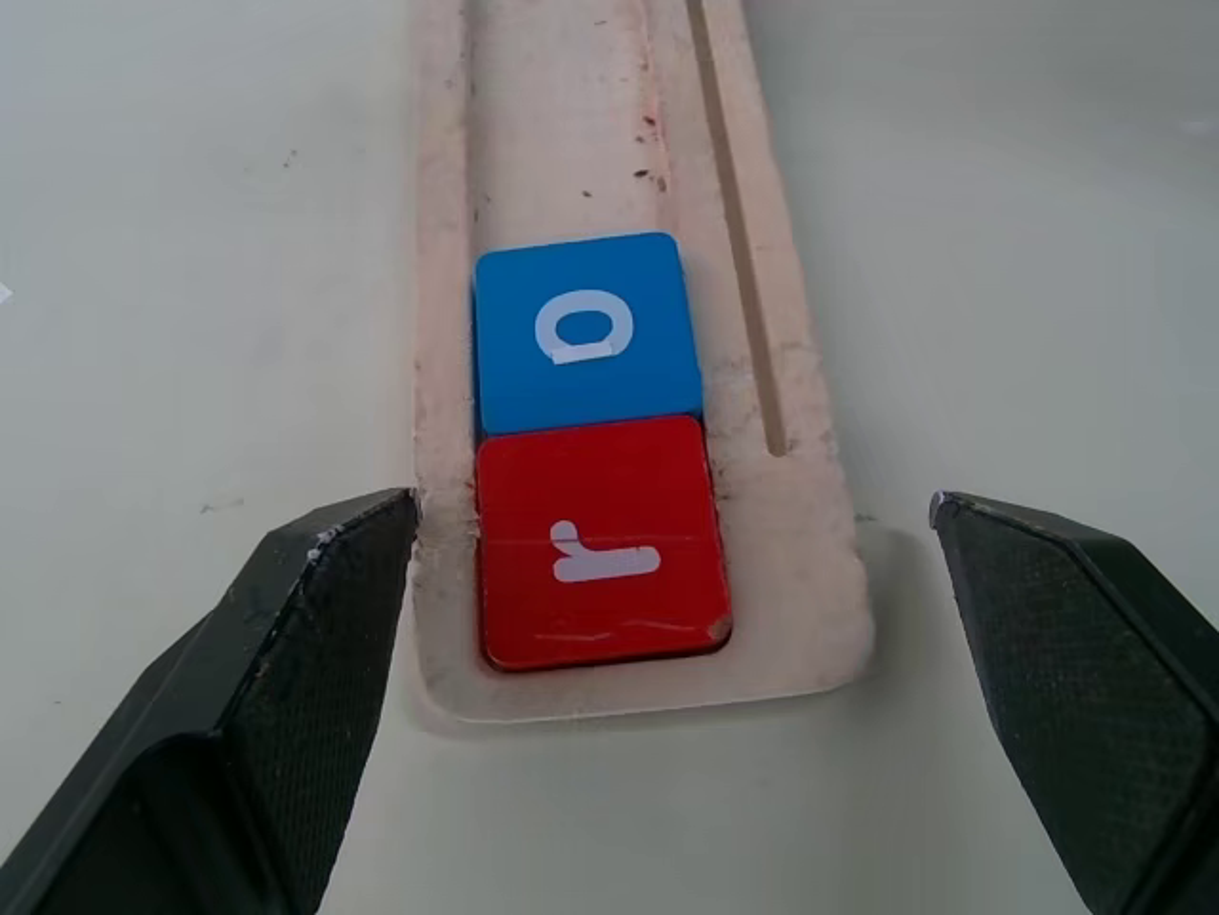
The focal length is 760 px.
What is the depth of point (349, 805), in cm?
7.5
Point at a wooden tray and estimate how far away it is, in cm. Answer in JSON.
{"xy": [553, 100], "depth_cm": 13.6}
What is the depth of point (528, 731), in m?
0.096
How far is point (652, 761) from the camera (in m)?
0.094
